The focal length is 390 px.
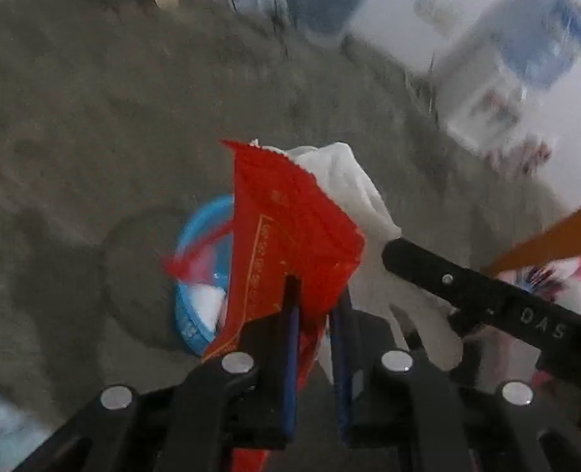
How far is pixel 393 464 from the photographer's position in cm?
68.9

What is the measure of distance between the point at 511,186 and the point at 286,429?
173.5cm

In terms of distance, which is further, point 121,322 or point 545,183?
point 545,183

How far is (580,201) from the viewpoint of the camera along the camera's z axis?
1.708 metres

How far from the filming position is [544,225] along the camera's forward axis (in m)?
1.508

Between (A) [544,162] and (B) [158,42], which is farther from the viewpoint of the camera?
(A) [544,162]

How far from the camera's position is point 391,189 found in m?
1.082

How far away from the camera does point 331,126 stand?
3.569 feet

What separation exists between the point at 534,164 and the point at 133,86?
1.663 metres

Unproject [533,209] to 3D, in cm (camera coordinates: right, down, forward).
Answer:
(110.0, -9.6, 152.2)

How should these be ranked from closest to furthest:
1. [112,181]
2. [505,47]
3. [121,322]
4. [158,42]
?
1. [121,322]
2. [112,181]
3. [158,42]
4. [505,47]

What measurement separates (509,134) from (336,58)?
2.455 feet

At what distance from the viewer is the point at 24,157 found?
2.019 ft

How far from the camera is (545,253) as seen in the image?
924mm

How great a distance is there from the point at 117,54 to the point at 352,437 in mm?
1011

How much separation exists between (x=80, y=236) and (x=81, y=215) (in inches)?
1.63

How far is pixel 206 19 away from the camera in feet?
3.457

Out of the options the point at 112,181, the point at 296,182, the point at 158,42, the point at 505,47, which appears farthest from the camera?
the point at 505,47

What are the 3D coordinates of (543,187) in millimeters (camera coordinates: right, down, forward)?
(1306, -218, 1700)

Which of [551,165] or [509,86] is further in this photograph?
[551,165]

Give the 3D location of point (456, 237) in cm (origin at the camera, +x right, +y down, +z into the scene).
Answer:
(51.0, 1.2, 112.9)

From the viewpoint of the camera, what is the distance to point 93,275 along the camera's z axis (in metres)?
0.599

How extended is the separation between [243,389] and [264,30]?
1.305 metres
